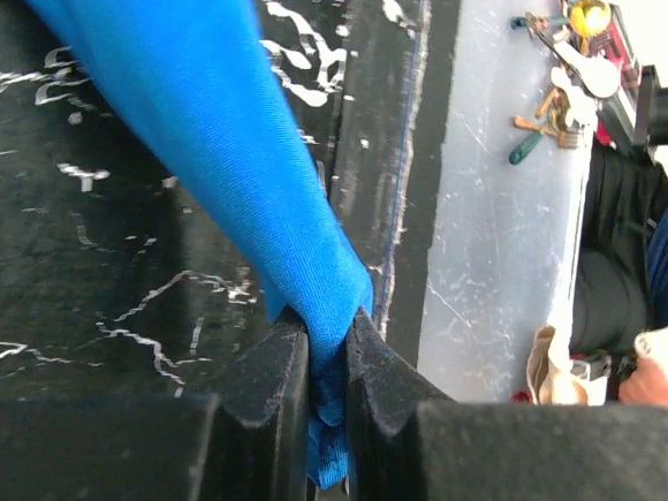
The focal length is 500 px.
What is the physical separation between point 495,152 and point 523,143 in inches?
2.55

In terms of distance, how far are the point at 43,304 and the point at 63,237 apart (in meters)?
0.024

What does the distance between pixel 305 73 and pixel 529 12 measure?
350 mm

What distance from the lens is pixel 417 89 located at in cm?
34.7

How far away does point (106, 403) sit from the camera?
0.034 meters

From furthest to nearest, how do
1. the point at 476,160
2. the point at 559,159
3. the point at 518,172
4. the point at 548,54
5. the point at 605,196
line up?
1. the point at 605,196
2. the point at 559,159
3. the point at 548,54
4. the point at 518,172
5. the point at 476,160

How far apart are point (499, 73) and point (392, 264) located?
0.236 m

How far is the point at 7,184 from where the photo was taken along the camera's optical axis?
0.527 ft

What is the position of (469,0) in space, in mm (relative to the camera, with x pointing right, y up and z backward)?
(110, 202, -399)

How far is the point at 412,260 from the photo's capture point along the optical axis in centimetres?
36.1

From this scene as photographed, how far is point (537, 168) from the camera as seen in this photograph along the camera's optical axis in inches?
22.01

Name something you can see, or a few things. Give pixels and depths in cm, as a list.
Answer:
- cloth (224, 119): 12.1 cm

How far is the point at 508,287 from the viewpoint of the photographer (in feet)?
1.708

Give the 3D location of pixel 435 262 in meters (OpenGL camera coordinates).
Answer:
(0.079, -0.009, -0.388)

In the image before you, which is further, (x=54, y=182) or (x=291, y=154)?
(x=54, y=182)

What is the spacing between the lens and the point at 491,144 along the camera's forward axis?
45.3 cm

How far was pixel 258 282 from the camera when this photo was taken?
0.249 meters

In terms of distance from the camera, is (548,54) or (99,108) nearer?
(99,108)
